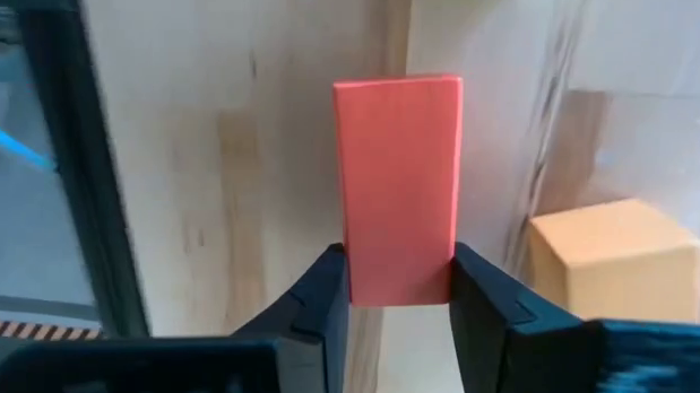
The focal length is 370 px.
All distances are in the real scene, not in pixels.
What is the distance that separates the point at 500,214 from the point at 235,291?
0.100 meters

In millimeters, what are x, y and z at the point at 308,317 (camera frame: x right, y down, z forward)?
(-8, 22, 66)

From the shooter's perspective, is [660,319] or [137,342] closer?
[137,342]

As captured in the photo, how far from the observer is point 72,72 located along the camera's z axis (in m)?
0.116

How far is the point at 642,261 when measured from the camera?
87 millimetres

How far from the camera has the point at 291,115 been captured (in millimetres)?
113

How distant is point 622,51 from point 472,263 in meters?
0.070

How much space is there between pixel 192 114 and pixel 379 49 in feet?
0.202

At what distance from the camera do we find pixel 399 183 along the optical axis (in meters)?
0.087

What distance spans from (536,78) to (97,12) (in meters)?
0.128

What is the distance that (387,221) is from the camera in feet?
0.299

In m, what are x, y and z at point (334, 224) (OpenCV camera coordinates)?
(-0.005, 0.009, 0.125)

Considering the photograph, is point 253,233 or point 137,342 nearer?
point 137,342

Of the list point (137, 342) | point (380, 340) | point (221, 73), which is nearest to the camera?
point (137, 342)

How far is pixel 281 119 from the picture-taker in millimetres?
114

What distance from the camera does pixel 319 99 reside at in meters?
0.110

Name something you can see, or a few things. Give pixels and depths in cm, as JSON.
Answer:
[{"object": "red bar", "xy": [398, 202], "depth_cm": 8.9}, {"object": "orange cube", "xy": [606, 259], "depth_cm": 8.8}]

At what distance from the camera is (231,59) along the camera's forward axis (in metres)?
0.109
